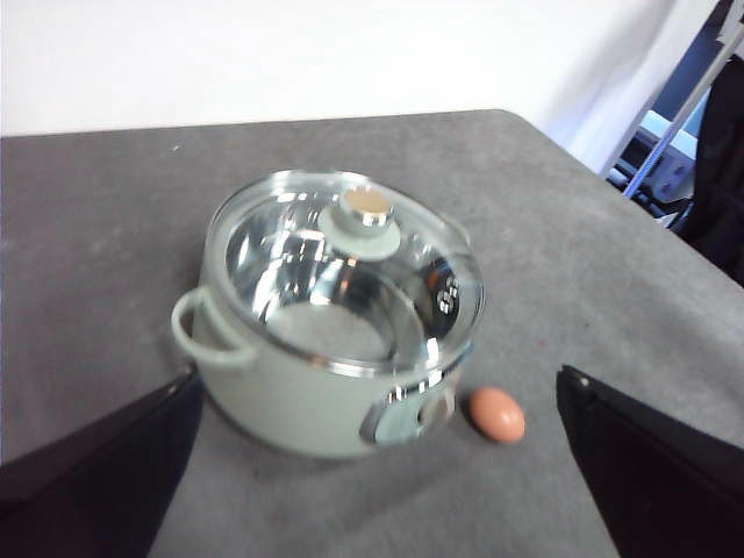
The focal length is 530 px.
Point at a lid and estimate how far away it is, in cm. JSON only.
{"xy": [409, 299], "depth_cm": 54.8}
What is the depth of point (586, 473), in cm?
11.9
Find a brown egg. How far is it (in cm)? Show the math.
Location: (496, 413)
Edge pixels: (482, 430), (513, 399)
Size in the image = √((513 − 482)² + (430 − 399)²) = 44 px
Physical size ≈ 4.4 cm
Depth = focal length × physical size / size in the image = 530 × 4.4 / 44 = 53.0 cm
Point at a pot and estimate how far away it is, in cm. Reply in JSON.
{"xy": [334, 305], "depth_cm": 58.1}
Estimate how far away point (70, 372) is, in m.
0.46
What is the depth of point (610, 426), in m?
0.11
